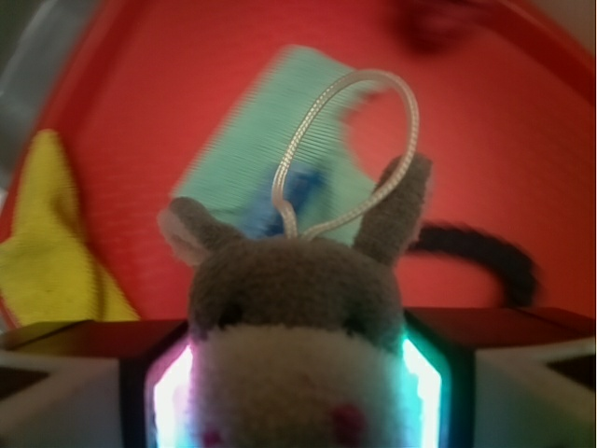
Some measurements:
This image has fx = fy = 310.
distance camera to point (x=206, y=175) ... 16.8 centimetres.
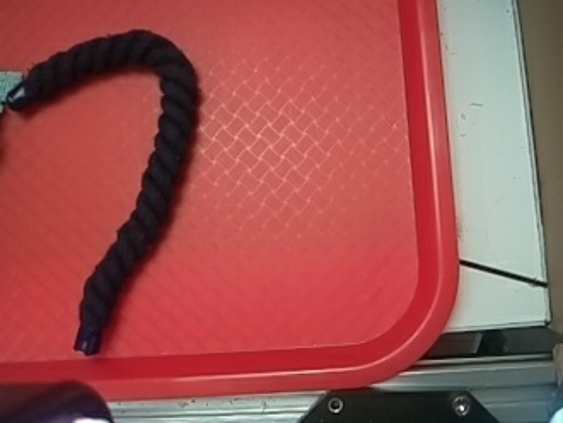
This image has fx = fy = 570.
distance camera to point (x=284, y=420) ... 28.3 centimetres.
